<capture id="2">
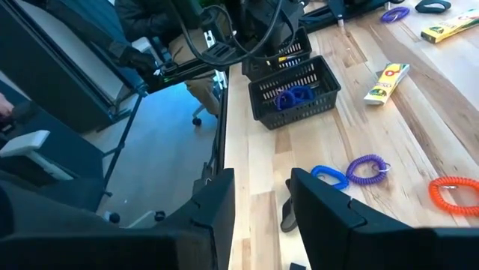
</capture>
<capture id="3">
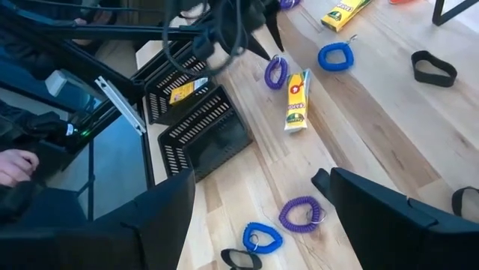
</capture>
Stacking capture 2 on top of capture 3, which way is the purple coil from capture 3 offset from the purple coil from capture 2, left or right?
Left.
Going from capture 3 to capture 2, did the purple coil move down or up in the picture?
Up.
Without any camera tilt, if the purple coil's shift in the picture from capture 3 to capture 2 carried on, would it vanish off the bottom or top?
Top.
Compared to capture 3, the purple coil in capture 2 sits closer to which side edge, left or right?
Right.
